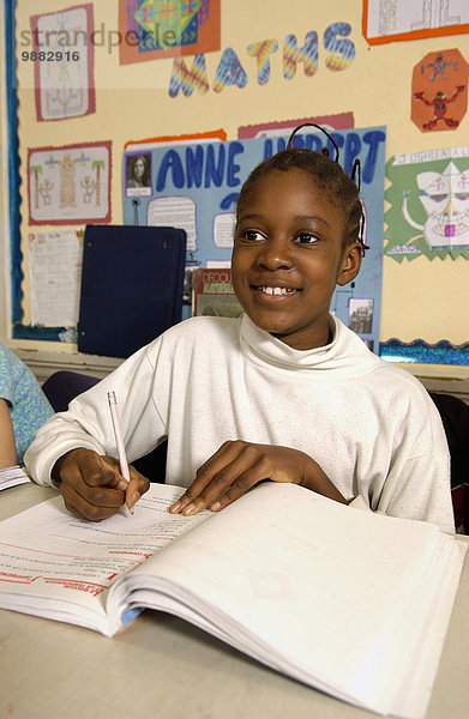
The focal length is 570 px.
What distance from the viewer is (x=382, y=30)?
1.44 m

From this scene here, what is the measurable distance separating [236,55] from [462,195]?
2.47ft

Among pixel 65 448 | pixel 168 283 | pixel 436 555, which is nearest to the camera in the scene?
pixel 436 555

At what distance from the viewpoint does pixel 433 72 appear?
4.55 ft

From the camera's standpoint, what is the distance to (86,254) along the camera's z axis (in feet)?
6.21

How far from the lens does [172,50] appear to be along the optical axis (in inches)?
67.1

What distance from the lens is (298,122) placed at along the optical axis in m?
1.56

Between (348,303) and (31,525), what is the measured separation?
1126 mm

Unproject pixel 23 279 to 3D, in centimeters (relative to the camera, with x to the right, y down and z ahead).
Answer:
(-77, -29, 208)

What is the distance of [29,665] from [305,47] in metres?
1.59

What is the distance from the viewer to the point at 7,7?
1962 millimetres

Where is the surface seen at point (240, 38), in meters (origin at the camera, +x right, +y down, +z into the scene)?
(0.02, -0.90, 1.61)

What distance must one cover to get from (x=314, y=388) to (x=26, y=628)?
1.78 feet

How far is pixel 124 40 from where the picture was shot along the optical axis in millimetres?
1784

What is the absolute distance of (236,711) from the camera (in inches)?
13.6

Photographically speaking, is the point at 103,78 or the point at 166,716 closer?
the point at 166,716

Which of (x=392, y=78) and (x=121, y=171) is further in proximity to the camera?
(x=121, y=171)

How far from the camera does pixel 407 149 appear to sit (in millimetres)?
1438

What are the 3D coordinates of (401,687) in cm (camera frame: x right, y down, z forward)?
(10, 21, 36)

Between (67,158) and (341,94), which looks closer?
(341,94)

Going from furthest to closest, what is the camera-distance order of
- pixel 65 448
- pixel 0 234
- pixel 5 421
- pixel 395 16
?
pixel 0 234
pixel 395 16
pixel 5 421
pixel 65 448

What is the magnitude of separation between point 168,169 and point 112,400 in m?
1.28

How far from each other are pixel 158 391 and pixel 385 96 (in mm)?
1002
